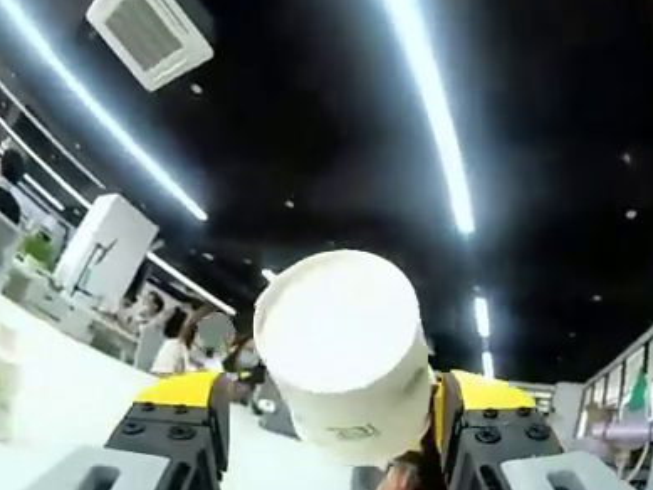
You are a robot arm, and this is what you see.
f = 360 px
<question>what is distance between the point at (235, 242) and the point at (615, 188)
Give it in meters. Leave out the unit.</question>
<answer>4.29</answer>
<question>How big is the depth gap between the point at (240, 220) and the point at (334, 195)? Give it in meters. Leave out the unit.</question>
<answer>0.98</answer>
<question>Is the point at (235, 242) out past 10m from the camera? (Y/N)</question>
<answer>N</answer>
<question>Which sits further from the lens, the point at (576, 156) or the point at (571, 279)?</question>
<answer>point at (571, 279)</answer>
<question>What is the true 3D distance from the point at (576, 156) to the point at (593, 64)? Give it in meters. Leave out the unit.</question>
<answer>0.71</answer>
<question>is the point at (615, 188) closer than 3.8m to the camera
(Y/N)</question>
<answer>Y</answer>
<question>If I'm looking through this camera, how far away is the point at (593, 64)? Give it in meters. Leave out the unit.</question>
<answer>1.33</answer>
